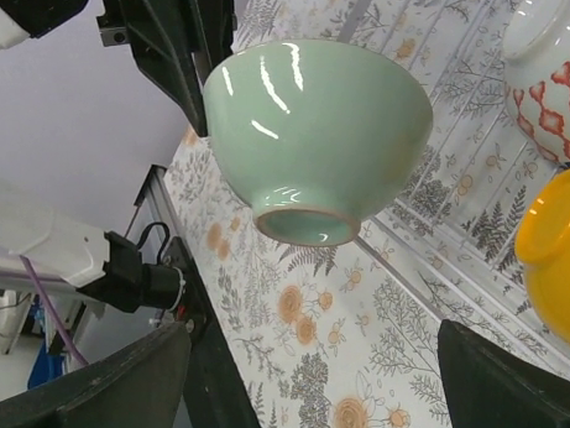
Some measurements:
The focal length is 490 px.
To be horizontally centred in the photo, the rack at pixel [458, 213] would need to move left.
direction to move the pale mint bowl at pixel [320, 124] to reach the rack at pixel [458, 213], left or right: right
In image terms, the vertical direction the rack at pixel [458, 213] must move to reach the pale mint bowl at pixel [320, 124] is up.
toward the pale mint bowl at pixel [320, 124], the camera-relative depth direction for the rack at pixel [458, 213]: closer
